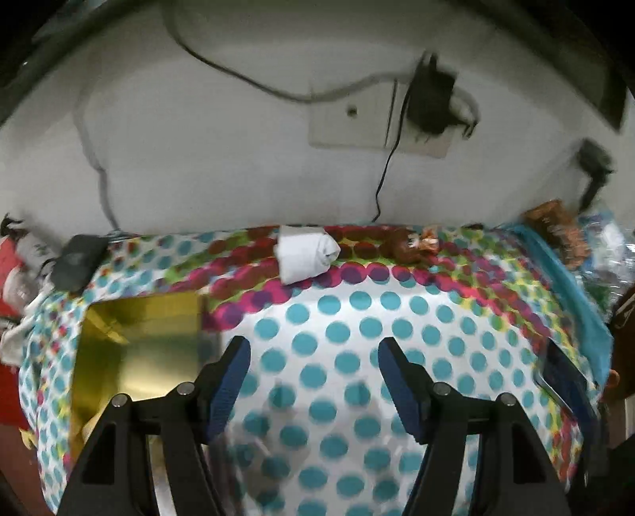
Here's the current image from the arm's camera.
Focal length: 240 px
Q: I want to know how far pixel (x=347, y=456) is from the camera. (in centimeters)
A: 16.3 cm
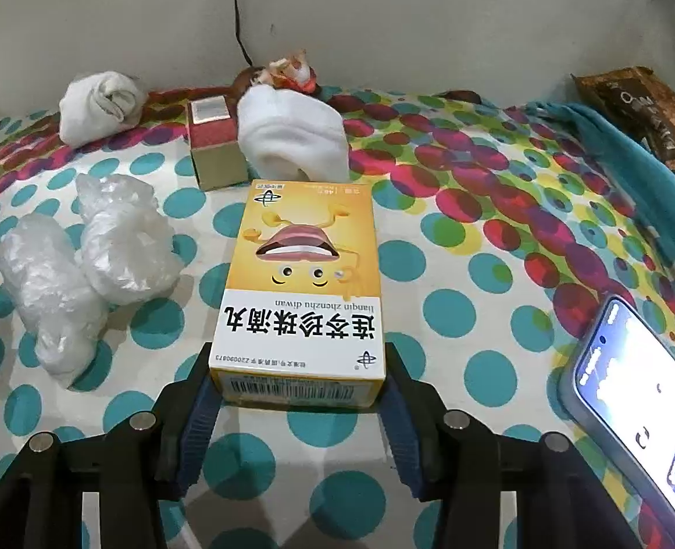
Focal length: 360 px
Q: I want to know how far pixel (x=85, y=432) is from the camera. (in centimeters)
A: 10.1 cm
